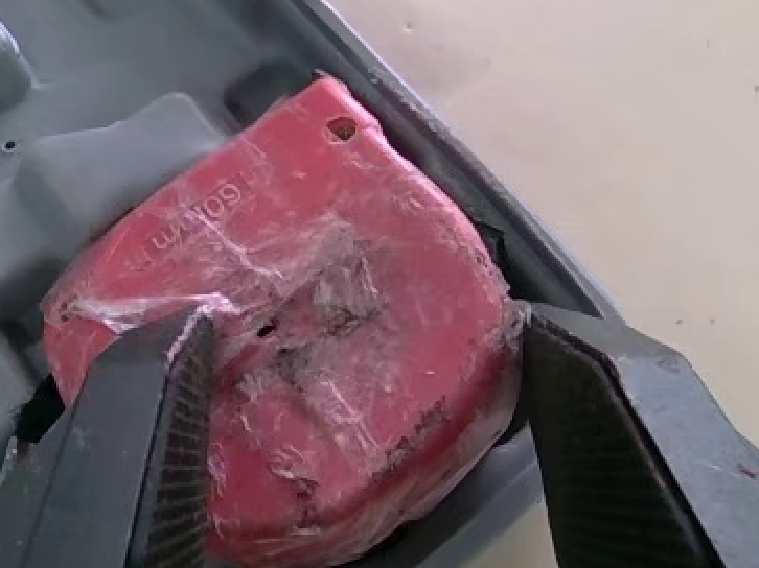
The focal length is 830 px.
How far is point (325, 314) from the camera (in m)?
0.096
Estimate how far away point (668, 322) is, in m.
0.118
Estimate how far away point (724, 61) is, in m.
0.135
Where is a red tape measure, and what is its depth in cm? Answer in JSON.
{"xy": [310, 333], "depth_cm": 9.5}
